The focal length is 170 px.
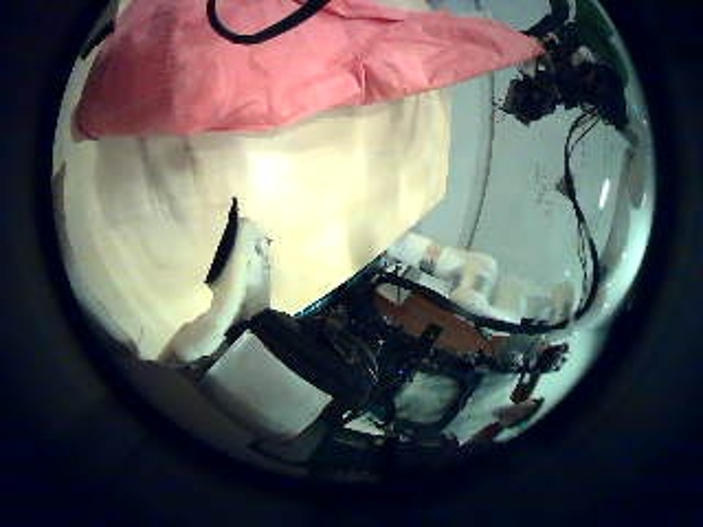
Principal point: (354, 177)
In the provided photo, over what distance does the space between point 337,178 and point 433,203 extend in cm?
49.4

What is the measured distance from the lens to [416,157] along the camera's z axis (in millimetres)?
417

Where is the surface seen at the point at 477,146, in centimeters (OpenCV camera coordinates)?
(77.1, -19.9, 87.7)

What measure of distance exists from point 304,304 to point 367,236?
182mm

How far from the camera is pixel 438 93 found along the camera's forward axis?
46.3 cm

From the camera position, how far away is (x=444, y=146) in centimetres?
57.2

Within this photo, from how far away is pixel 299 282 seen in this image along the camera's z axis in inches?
9.11

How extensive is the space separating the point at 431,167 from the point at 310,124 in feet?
1.429

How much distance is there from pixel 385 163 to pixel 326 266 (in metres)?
0.222

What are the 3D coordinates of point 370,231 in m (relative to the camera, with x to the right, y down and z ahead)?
(0.033, 0.112, 0.336)

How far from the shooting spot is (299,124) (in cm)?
19.0

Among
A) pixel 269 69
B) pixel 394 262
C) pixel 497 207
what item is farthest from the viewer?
pixel 497 207

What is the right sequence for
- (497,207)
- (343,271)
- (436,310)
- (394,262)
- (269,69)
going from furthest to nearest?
(436,310) → (497,207) → (394,262) → (343,271) → (269,69)

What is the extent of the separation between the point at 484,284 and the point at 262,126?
491 mm

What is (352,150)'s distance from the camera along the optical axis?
0.258 metres

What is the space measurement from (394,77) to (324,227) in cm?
22.5

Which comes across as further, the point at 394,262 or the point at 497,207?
the point at 497,207

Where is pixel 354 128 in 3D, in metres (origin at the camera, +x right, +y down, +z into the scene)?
(0.001, -0.077, 0.252)

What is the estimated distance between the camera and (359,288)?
0.450m

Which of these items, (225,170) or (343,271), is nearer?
(225,170)

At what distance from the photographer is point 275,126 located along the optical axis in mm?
138

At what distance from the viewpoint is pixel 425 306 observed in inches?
47.56

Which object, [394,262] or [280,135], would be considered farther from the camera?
[394,262]
